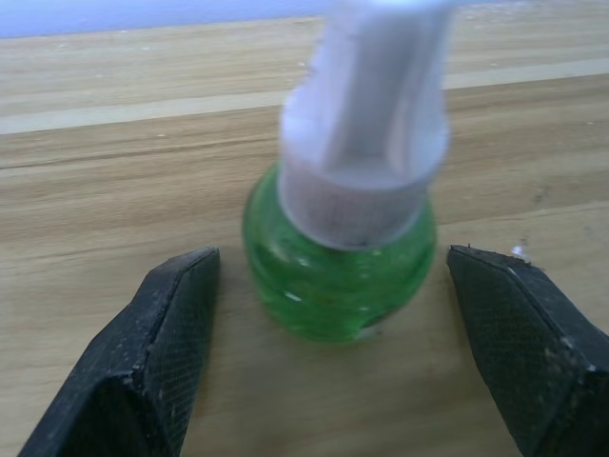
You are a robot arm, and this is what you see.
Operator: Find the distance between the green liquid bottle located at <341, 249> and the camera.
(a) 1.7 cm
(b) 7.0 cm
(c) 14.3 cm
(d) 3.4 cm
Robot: b
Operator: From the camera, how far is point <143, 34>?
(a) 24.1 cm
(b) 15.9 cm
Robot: b
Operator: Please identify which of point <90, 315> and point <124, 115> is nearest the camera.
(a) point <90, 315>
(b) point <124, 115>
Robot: a
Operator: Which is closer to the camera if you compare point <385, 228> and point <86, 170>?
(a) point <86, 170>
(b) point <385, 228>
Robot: b
